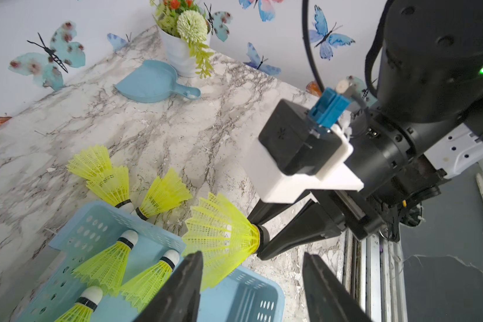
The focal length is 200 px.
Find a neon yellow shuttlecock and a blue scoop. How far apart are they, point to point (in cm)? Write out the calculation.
Neon yellow shuttlecock: at (88, 164), depth ≈ 33.7 cm
Blue scoop: at (150, 84), depth ≈ 50.9 cm
Offset across the image ≈ 18.4 cm
Depth offset = 50.9 - 33.7 = 17.2 cm
Total distance = √(offset across the image² + depth offset²) = √(18.4² + 17.2²) = 25.2 cm
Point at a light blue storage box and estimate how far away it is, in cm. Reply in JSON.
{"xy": [247, 298], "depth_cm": 31.7}
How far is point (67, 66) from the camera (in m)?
0.453
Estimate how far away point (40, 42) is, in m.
0.393
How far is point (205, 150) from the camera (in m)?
0.447
